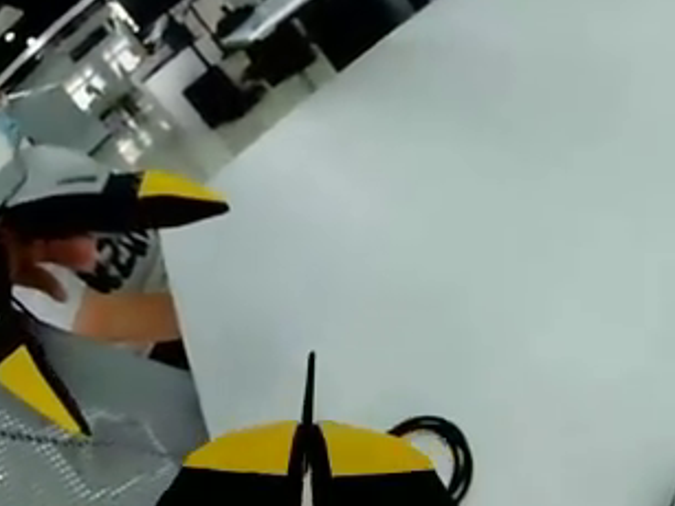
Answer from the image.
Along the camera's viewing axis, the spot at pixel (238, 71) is 367.1 centimetres out.
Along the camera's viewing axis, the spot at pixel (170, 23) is 319.6 centimetres out.
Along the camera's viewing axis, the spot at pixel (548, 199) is 23.1 centimetres out.
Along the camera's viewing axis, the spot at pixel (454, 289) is 22.9 centimetres out.
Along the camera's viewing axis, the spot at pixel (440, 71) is 41.1 centimetres out.
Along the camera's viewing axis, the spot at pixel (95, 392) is 24.7 centimetres out.
